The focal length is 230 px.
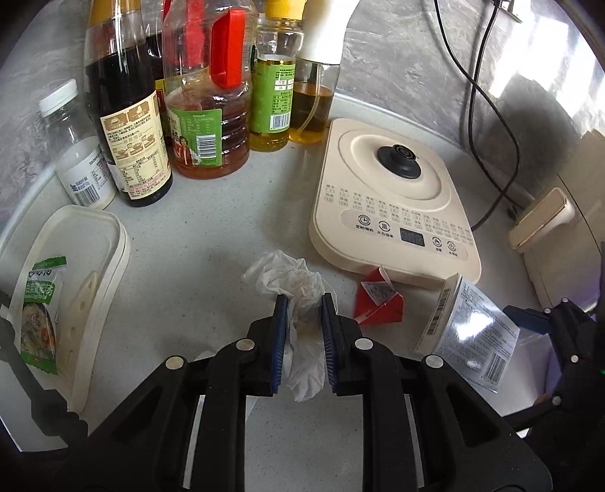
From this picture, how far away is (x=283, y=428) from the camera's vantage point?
0.108 metres

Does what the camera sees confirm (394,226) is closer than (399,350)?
No

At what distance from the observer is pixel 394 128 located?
0.922 feet

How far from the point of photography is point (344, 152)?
0.224m

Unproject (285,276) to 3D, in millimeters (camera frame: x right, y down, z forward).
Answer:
(-9, 19, 130)

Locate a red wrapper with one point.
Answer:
(378, 301)

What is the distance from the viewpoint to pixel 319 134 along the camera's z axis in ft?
0.879

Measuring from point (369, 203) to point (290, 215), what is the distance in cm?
6.9

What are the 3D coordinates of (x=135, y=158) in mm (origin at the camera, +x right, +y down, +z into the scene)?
(-130, -66, 139)

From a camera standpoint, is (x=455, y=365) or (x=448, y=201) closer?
(x=455, y=365)

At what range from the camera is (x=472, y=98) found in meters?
0.207

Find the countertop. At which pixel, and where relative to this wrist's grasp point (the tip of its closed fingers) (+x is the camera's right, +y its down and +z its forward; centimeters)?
[212, 235], offset (-7.2, -4.1, 4.6)

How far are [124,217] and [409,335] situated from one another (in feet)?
0.866

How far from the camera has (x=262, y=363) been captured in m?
0.072

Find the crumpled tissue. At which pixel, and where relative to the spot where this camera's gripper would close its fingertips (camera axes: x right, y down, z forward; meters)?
(293,299), offset (-0.004, -0.005, -0.010)

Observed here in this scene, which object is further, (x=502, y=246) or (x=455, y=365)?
(x=502, y=246)

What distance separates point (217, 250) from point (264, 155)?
0.128 metres

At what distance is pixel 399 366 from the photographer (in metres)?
0.069

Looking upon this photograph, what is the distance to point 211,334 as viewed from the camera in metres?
0.135

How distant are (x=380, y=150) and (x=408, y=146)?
6.5cm
